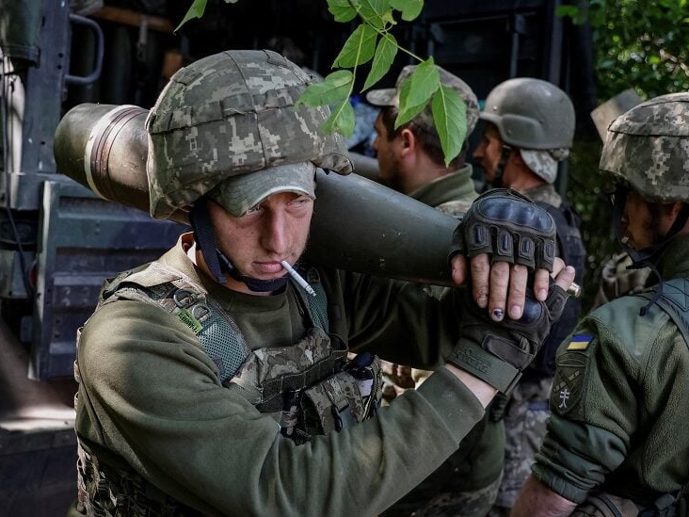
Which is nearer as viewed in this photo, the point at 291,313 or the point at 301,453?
the point at 301,453

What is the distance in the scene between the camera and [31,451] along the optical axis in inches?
126

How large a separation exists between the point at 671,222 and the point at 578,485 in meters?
0.70

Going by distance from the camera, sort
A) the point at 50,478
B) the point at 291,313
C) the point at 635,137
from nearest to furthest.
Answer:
the point at 291,313
the point at 635,137
the point at 50,478

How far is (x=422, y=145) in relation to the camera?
3.42 metres

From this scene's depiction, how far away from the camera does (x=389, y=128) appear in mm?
3540

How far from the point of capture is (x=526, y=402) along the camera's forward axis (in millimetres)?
3746

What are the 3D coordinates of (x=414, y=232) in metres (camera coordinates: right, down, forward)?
(0.15, -0.06, 1.95)

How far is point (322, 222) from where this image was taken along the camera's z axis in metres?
2.01

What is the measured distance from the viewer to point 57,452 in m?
3.24

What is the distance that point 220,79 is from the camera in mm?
1745

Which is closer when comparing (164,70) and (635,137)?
(635,137)

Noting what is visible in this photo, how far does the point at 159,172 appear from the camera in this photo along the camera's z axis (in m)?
1.79

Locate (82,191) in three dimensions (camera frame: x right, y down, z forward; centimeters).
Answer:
(-92, -23, 323)

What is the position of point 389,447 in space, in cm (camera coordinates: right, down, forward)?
(8, 32, 156)

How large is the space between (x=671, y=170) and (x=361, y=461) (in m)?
1.16

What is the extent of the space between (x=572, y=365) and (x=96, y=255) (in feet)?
6.18

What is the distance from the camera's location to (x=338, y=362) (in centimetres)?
198

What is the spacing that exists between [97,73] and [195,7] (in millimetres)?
2007

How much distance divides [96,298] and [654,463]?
1.98 meters

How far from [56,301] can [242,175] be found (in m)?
1.70

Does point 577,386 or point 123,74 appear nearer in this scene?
point 577,386

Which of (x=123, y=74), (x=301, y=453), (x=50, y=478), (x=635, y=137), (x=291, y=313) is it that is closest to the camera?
(x=301, y=453)
